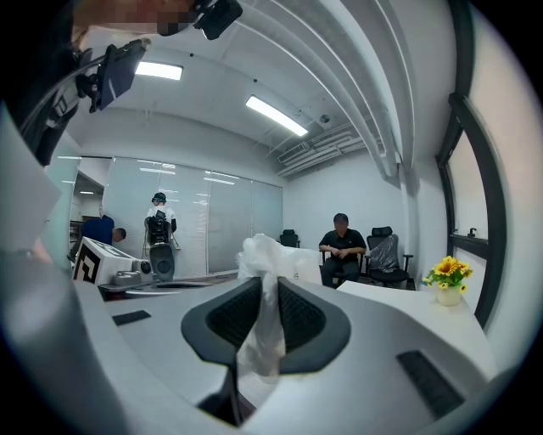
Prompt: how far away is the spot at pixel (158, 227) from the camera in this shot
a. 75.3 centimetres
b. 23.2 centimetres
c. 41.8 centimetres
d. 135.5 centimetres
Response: d

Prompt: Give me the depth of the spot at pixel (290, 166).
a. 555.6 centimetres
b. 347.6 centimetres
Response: b

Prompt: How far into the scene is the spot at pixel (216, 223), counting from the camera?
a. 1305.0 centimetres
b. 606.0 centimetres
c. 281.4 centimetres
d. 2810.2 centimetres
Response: c

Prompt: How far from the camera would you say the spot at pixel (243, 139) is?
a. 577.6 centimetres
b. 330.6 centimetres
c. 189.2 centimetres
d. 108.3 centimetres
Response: b

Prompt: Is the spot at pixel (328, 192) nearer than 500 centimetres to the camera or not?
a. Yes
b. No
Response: a

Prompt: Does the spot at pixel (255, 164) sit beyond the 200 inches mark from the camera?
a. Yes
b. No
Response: b

